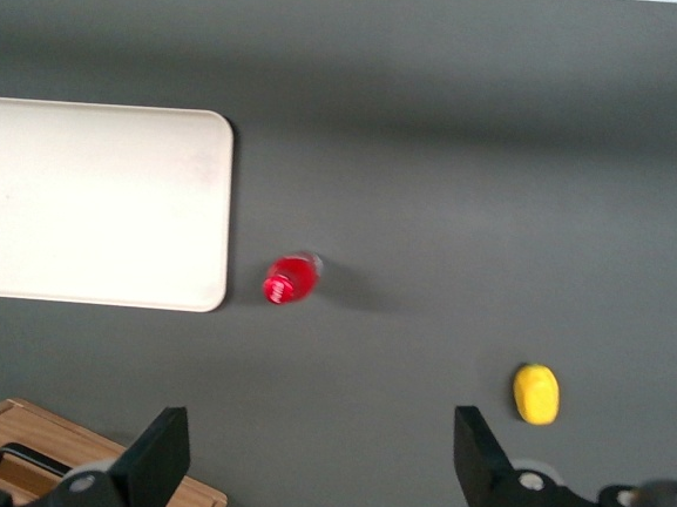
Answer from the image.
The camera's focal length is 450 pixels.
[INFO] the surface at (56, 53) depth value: 59.8 cm
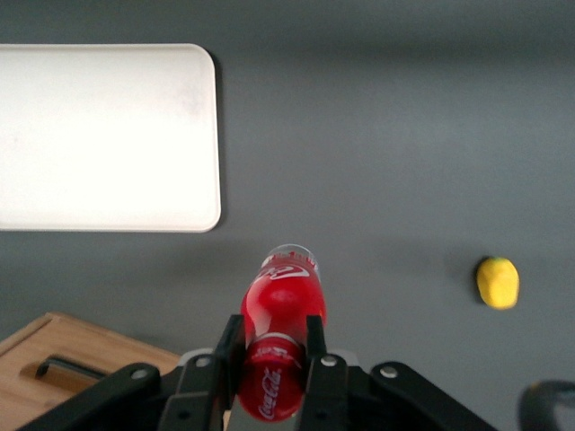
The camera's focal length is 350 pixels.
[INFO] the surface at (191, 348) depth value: 58.6 cm
